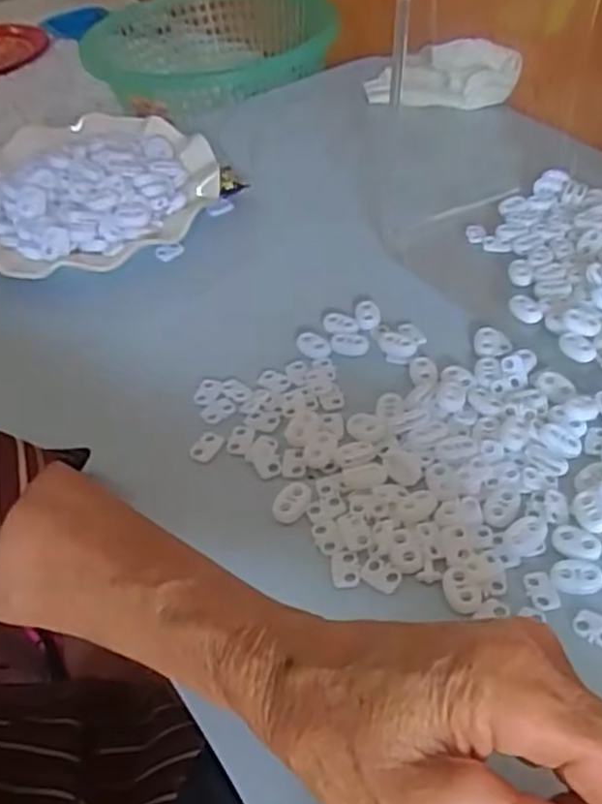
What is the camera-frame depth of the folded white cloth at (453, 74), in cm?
59.6
